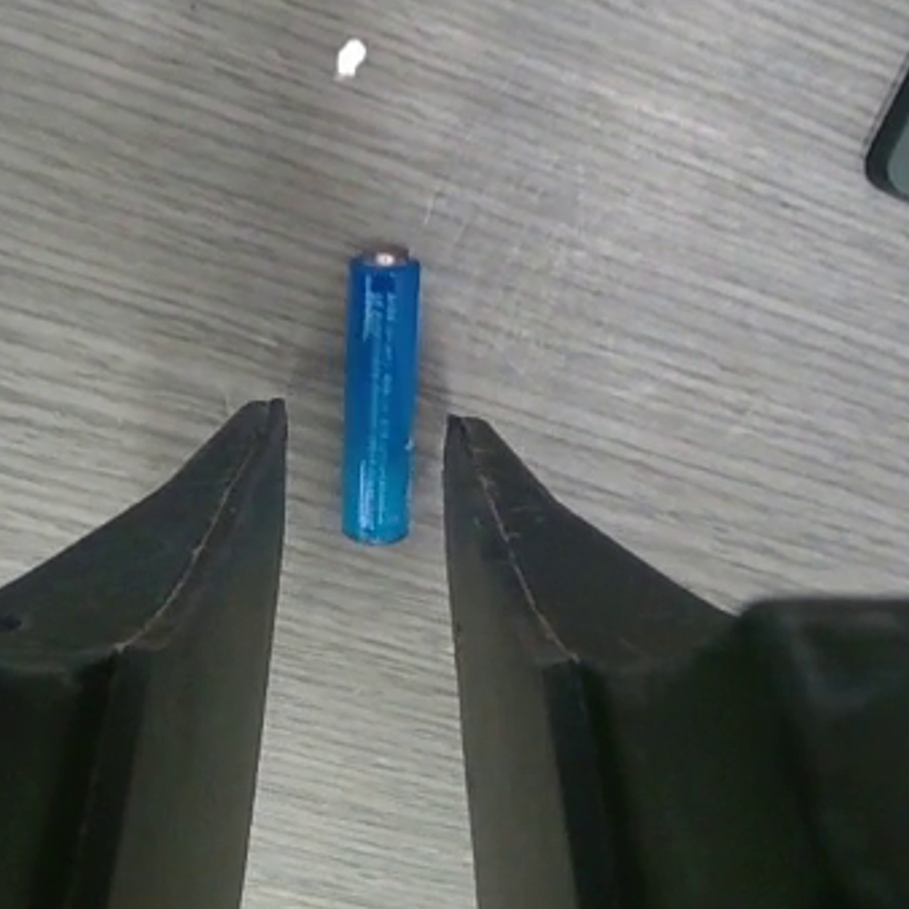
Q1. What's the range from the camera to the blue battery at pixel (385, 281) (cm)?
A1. About 14.8 cm.

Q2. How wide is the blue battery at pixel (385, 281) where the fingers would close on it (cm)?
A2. About 1.0 cm.

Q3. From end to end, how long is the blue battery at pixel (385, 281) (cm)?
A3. About 4.4 cm.

